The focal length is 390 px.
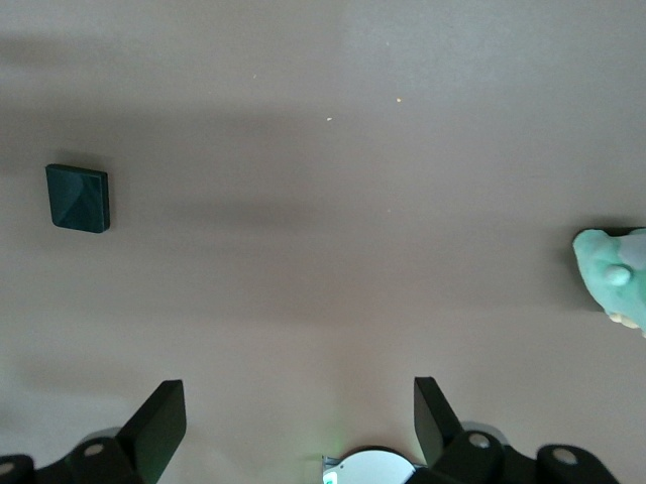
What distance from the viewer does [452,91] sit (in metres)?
0.45

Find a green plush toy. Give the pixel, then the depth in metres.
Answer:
(616, 274), 0.421 metres

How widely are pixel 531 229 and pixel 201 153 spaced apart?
17.03 inches

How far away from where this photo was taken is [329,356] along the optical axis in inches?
23.64

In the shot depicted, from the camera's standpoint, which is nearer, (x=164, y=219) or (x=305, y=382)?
(x=164, y=219)

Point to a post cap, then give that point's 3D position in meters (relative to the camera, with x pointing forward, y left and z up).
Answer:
(78, 198), at (0.505, 0.322, 0.059)

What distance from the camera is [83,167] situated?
1.663ft

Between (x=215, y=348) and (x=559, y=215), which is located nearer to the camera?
(x=559, y=215)

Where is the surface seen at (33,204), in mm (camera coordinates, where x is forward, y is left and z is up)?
(531, 401, 54)

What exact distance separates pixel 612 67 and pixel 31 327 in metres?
0.87

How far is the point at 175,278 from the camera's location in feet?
1.85

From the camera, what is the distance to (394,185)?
19.33 inches

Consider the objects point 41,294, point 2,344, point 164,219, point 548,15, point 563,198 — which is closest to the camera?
point 548,15

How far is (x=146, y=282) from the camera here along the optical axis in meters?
0.57

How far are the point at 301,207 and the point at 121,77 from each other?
264 millimetres

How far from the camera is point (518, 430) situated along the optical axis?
636 mm

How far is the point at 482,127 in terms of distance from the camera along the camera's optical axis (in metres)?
0.46

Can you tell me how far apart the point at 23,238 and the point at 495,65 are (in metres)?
0.66

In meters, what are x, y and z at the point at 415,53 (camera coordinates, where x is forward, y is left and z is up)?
(0.432, -0.100, 0.211)
